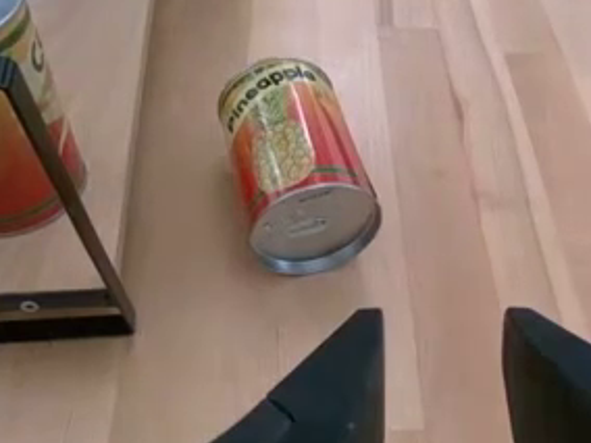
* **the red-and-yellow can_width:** 2.4 in
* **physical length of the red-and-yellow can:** 4.6 in
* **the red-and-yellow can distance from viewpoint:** 12.5 in
